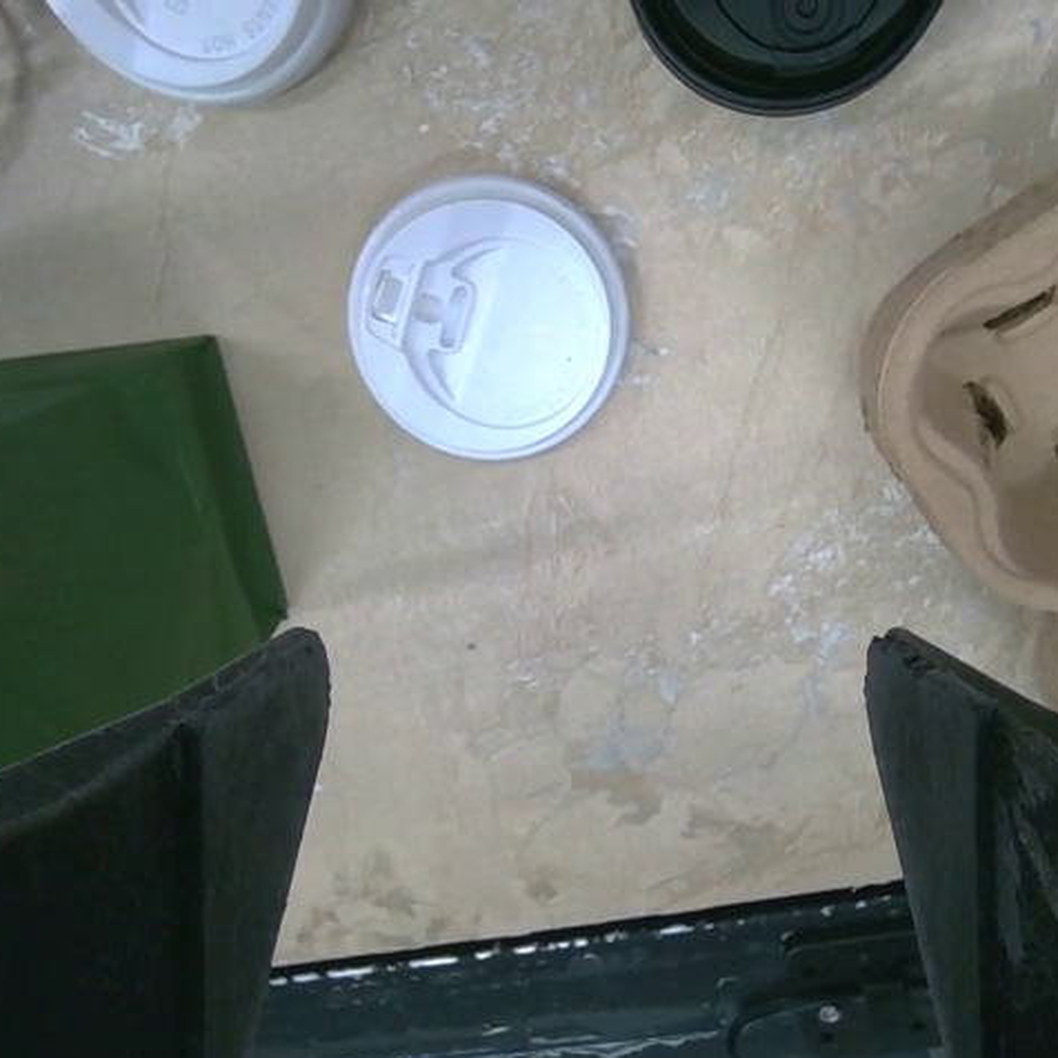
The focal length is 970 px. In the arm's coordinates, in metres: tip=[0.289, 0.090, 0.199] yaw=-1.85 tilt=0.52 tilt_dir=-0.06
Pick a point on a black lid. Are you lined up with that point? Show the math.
Black lid: pixel (774, 56)
Going straight down, the gripper lands at: (670, 378)
Gap right in the picture ≈ 0.027 m
Gap up in the picture ≈ 0.094 m
Picture right, in the arm's axes = (cos(yaw), sin(yaw)) = (cos(-1.85), sin(-1.85)) = (-0.276, -0.961)
Picture up, in the arm's axes = (-sin(yaw), cos(yaw)) = (0.961, -0.276)
Move = gap right · picture right + gap up · picture up = 0.027 · (-0.276, -0.961) + 0.094 · (0.961, -0.276) = (0.083, -0.052) m
Goal = tip + move = (0.289, 0.090) + (0.083, -0.052) = (0.372, 0.038) m
Length of the move = √(0.083² + (-0.052)²) = 0.098 m
Lined up (within 0.02 m)? 0.098 ≥ 0.02, so no
